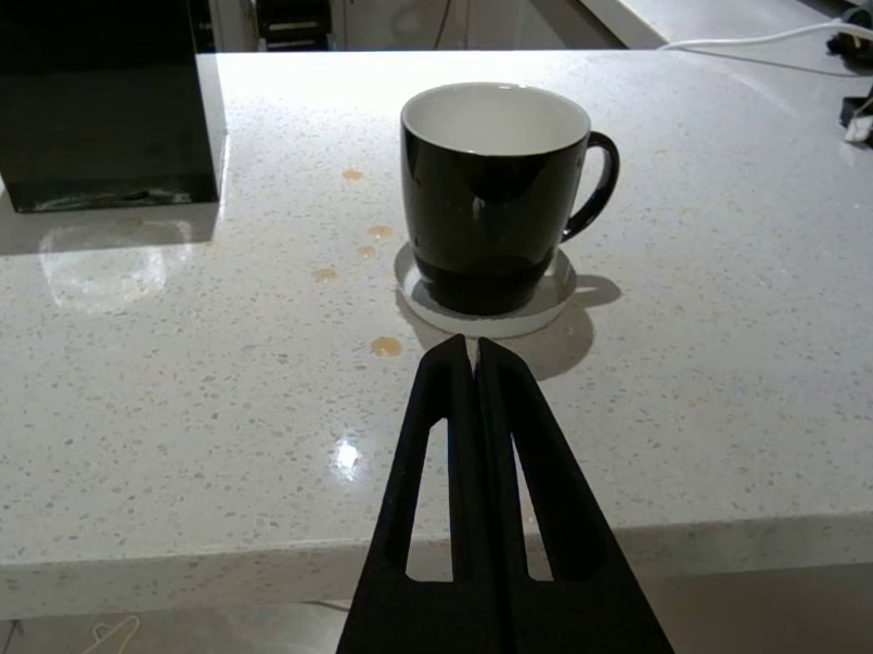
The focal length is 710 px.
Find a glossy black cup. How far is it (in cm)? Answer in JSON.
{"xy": [499, 139], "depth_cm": 37.6}
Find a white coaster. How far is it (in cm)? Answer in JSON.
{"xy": [527, 323], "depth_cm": 36.9}
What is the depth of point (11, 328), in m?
0.379
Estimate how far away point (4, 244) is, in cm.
44.3
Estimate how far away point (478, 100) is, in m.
0.376
